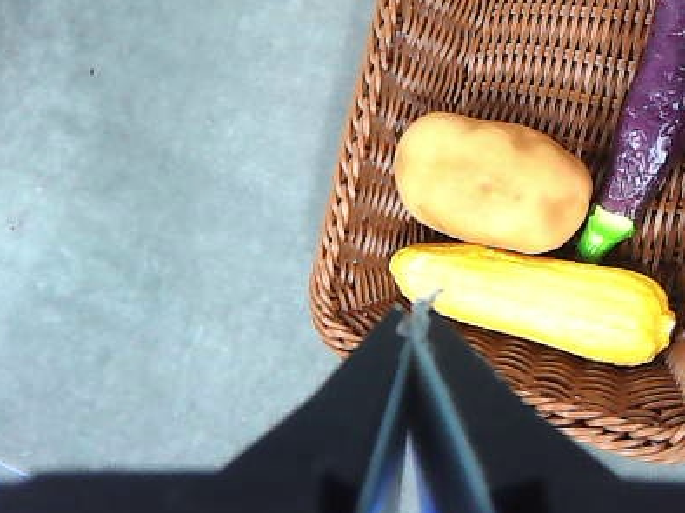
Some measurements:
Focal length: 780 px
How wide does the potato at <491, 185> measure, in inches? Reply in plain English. In reality, the potato at <491, 185> is 2.2 inches wide.
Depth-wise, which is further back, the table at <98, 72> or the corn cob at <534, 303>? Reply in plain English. In this photo, of the table at <98, 72> and the corn cob at <534, 303>, the more distant one is the table.
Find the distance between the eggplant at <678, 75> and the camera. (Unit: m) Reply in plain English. Measured from the camera, the eggplant at <678, 75> is 0.340 meters away.
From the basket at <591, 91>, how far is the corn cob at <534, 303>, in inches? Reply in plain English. From the basket at <591, 91> to the corn cob at <534, 303> it is 4.4 inches.
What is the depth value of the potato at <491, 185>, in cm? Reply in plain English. Along the camera's viewing axis, the potato at <491, 185> is 33.8 centimeters out.
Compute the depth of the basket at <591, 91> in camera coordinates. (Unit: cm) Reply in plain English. In this image, the depth of the basket at <591, 91> is roughly 38.8 centimeters.
